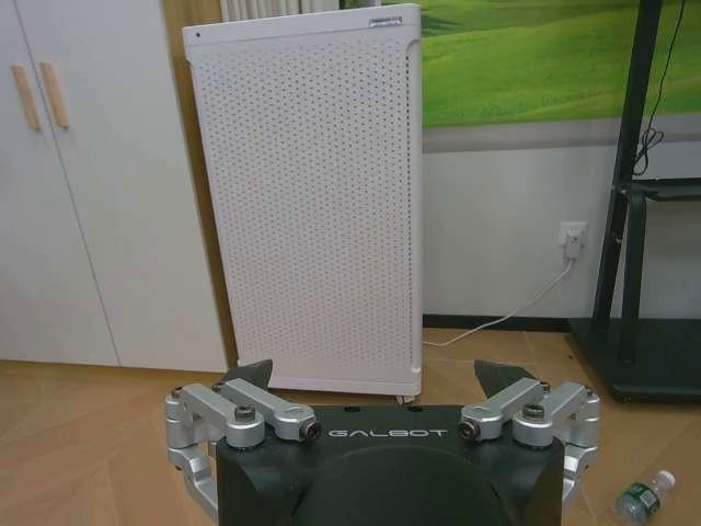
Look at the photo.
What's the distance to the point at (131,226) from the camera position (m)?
Measured from the camera, the point at (131,226) is 1.25 m away.
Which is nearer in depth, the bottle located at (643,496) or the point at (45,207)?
Of the bottle located at (643,496) and the point at (45,207), the one in front from the camera's view is the bottle located at (643,496).
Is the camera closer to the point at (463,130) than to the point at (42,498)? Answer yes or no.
No.
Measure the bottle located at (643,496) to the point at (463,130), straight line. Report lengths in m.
The segment joining the bottle located at (643,496) and the point at (463,130) has a length of 1.13 m.
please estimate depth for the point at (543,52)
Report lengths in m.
The point at (543,52) appears at a camera distance of 1.33 m.
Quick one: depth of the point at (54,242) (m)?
In this image, the depth of the point at (54,242) is roughly 1.32 m.
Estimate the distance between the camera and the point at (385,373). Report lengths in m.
Measured from the camera, the point at (385,373) is 1.24 m away.
